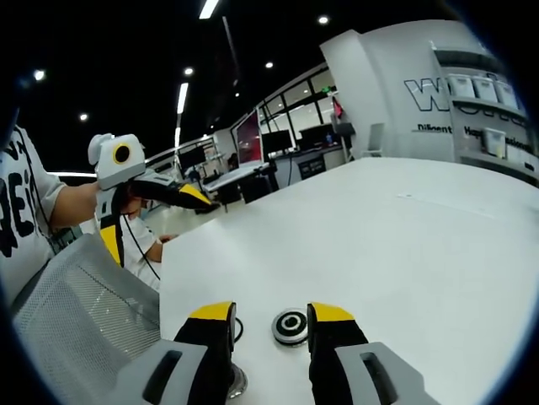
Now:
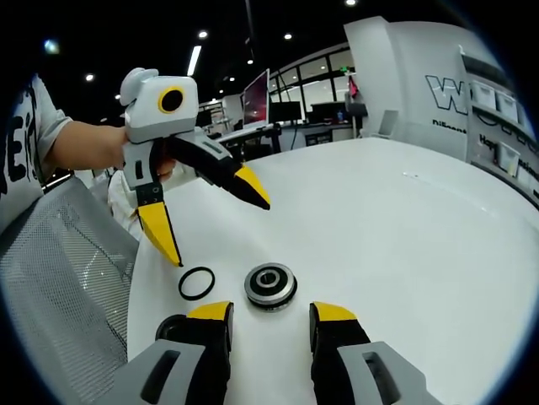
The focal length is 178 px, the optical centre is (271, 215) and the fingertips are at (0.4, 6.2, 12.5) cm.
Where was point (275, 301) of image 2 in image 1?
[296, 340]
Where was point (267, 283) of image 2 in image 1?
[290, 326]
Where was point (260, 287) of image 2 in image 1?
[284, 329]
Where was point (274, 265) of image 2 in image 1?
[295, 310]
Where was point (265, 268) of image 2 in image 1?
[288, 314]
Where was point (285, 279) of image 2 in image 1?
[304, 323]
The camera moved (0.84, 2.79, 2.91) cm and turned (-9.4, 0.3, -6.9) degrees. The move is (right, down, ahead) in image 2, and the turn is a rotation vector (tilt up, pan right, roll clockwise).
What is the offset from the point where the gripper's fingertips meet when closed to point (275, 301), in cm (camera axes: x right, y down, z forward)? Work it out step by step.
Same point in image 1: (296, 340)
Lens distortion: too large to triangulate
Depth ≈ 12.3 cm
Right of the camera ≈ 0.3 cm
Down from the camera ≈ 6.4 cm
Offset = (right, down, depth) - fingertips = (0.3, 6.4, 12.3) - (0.4, 6.2, 12.5) = (-0.1, 0.2, -0.2) cm
Between the fingers? yes
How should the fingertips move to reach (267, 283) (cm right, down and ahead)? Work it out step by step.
Same point in image 1: (290, 326)
Lens distortion: noticeable, but triangulation still works here
Without the rotation = (290, 326) rotated by (9.4, -0.3, 6.9) degrees = (277, 290)
Disparity in x = 277 - 267 = 10 px
Pixels from centre = 277 - 271 = 6 px
Depth = (focal length * move right - pixels from centre * move ahead) / disparity = (178 * 0.84 - 6 * 2.91) / 10 = (149.52 - 17.46) / 10 = 132.06 / 10 = 13.2 cm
Right of the camera ≈ -0.3 cm
Down from the camera ≈ 5.3 cm
Offset = (right, down, depth) - fingertips = (-0.3, 5.3, 13.2) - (0.4, 6.2, 12.5) = (-0.7, -0.9, 0.7) cm
Between the fingers? maybe
